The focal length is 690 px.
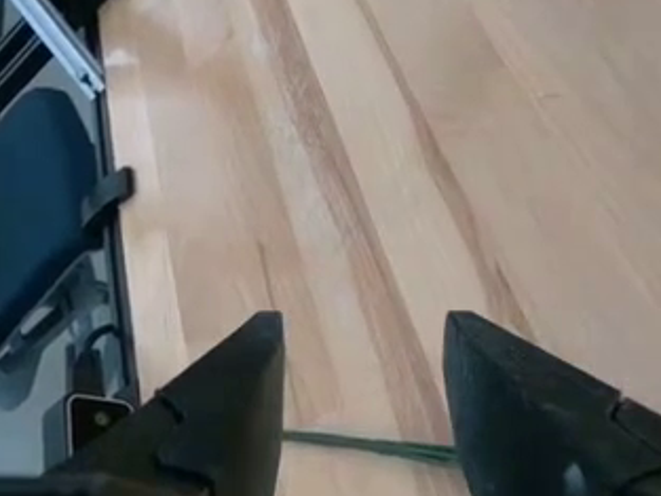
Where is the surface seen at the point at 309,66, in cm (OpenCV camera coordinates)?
(-1.3, -11.0, 40.9)

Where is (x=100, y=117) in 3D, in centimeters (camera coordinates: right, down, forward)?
(-19.2, -10.9, 55.3)

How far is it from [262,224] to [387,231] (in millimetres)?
86

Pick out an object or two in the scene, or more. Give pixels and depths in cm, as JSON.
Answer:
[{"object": "green stem", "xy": [362, 446], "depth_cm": 30.5}]

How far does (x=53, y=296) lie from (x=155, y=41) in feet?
2.51

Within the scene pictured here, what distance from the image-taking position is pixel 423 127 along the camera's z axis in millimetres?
343

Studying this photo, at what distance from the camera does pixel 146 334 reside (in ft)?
1.39

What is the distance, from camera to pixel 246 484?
0.246 feet

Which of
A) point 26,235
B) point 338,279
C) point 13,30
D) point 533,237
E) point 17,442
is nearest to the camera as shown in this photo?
point 533,237

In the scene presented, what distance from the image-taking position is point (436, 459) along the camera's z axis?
11.20 inches

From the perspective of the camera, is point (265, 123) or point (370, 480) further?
point (265, 123)

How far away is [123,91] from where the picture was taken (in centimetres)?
54.1

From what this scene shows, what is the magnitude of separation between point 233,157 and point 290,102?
0.05 metres

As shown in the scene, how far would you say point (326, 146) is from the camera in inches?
14.94

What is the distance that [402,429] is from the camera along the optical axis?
0.30m

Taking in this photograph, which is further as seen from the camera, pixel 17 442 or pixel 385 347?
pixel 17 442

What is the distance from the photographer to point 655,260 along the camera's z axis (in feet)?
0.85

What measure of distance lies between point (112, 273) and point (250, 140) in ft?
0.46
